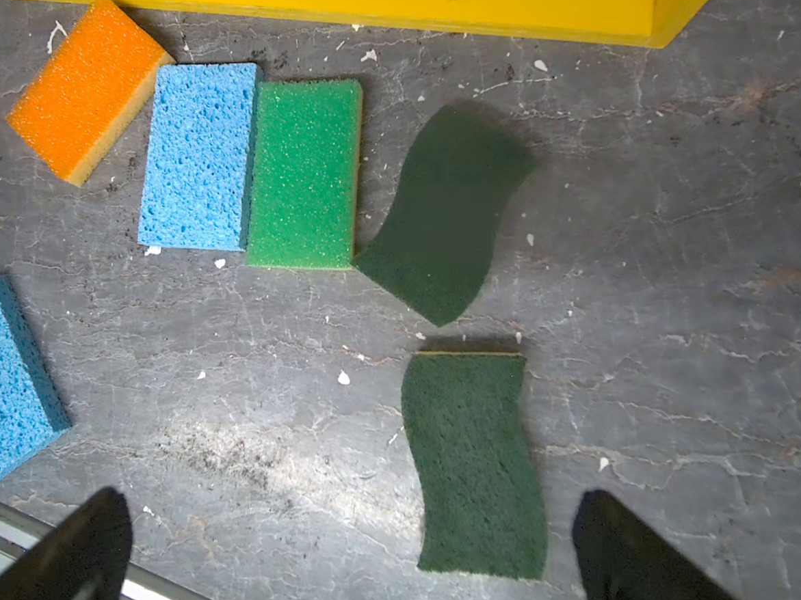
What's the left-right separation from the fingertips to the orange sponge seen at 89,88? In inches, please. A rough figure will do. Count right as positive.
-7
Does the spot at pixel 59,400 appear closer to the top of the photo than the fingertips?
yes
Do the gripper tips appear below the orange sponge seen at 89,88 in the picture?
yes
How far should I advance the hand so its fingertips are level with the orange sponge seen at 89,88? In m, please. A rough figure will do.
0.28
